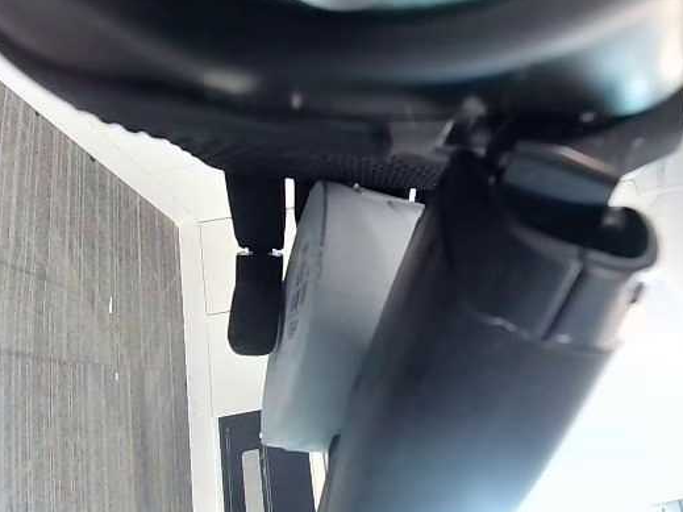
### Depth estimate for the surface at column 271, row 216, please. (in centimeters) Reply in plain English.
The surface at column 271, row 216 has a depth from the camera of 12.7 cm.

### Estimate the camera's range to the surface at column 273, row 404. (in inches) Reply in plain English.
The surface at column 273, row 404 appears at a camera distance of 3.8 in.

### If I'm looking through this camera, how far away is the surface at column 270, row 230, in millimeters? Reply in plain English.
The surface at column 270, row 230 appears at a camera distance of 131 mm.

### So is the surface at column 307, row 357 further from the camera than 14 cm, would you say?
no

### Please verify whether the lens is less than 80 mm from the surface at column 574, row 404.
yes

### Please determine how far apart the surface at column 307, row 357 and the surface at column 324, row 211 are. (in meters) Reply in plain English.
Measured point to point, the surface at column 307, row 357 and the surface at column 324, row 211 are 0.034 m apart.

